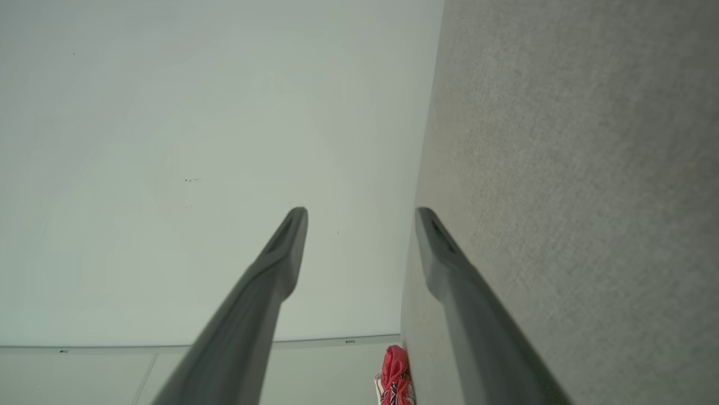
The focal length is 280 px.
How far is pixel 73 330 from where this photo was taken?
1066 mm

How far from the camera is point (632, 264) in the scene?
0.377 ft

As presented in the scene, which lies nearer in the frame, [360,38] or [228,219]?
[360,38]

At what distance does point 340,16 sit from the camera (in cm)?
47.9

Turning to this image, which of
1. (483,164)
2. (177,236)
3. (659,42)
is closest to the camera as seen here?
(659,42)

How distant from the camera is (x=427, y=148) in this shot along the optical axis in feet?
1.27

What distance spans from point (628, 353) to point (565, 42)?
0.504ft

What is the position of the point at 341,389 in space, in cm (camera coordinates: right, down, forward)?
(-6.6, 70.0, 102.9)

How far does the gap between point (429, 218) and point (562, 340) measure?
0.13m

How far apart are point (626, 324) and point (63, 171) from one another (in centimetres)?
100.1

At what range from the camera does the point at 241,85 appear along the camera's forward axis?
0.55 metres

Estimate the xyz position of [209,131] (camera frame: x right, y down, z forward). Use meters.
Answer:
(-0.330, -0.156, 0.601)

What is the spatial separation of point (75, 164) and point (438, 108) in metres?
0.83

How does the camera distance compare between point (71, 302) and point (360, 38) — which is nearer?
point (360, 38)

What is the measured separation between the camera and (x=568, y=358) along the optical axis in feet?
0.50

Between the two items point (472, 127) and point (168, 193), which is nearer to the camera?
point (472, 127)

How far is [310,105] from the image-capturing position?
22.65 inches

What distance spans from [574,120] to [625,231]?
58 mm

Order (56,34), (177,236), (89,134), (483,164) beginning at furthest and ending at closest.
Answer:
(177,236)
(89,134)
(56,34)
(483,164)

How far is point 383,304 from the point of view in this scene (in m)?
1.05

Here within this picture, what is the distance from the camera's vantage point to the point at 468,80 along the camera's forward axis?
247mm

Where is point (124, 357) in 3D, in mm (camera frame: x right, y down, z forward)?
(-906, 597, 1025)

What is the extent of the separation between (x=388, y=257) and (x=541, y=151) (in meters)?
0.75
